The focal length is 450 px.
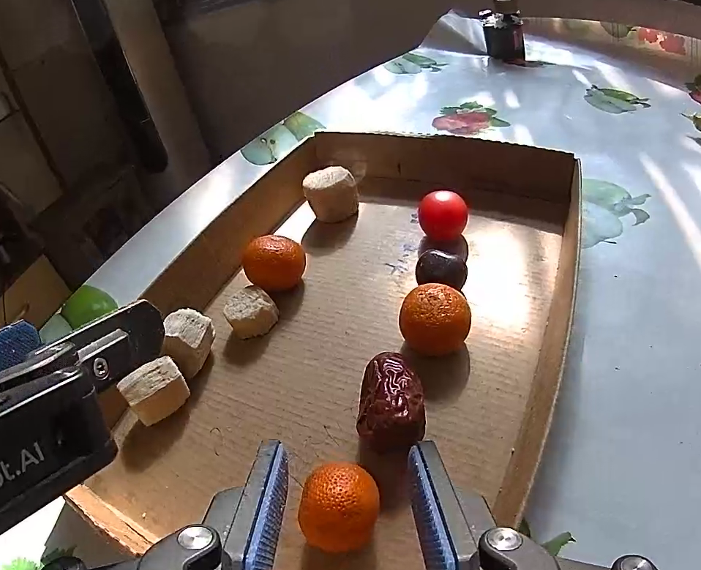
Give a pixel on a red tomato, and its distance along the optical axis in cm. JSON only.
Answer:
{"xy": [443, 213], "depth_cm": 24.8}

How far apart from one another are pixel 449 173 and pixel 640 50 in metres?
0.456

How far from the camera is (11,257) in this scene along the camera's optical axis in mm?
1324

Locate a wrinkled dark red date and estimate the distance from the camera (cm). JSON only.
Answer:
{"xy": [391, 402], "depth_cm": 16.1}

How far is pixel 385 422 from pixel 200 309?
0.152m

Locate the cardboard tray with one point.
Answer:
(560,299)

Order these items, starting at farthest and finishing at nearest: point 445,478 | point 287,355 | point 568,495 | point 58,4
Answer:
point 58,4
point 287,355
point 568,495
point 445,478

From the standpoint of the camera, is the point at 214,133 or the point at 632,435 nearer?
the point at 632,435

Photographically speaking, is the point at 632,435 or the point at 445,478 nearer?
the point at 445,478

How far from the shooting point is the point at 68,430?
6.4 centimetres

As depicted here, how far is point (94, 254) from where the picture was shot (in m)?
1.545

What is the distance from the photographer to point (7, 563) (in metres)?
0.146

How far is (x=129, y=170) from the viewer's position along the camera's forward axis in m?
1.345

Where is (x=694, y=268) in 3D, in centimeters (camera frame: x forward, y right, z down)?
(21.5, 20.9, -1.7)

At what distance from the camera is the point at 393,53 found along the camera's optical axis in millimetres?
1317

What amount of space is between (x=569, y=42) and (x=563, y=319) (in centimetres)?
57.0

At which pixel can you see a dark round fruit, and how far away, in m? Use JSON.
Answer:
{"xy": [440, 270], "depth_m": 0.219}

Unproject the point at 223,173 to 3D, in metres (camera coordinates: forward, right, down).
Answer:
(0.348, -0.102, -0.092)

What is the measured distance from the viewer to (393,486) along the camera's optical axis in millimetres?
161

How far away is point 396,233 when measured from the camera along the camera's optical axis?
0.910 feet

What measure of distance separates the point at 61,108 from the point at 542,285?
1910 millimetres
